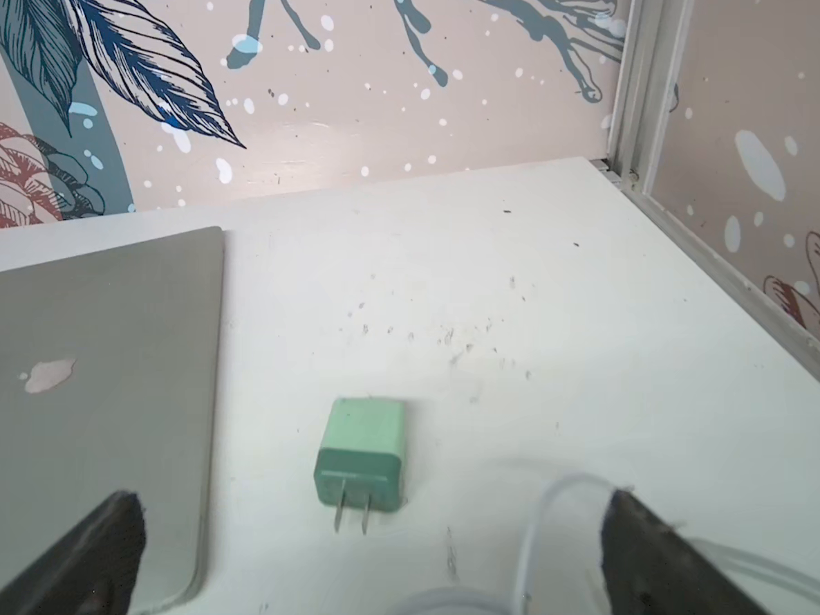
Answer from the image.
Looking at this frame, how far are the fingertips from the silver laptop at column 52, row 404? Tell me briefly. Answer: roughly 271 millimeters
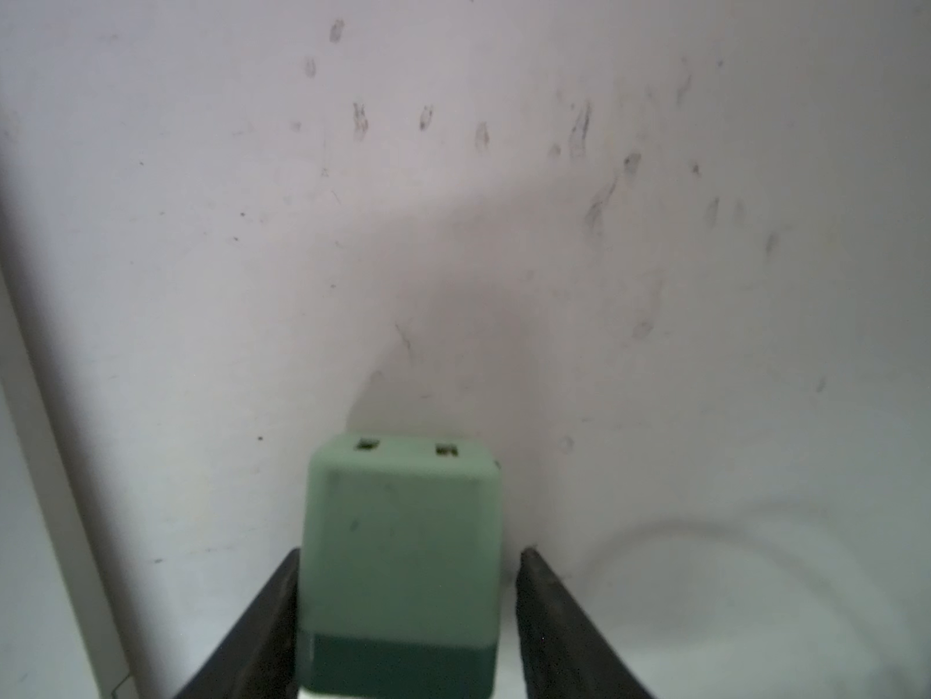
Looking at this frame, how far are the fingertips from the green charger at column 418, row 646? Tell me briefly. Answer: roughly 26 millimeters
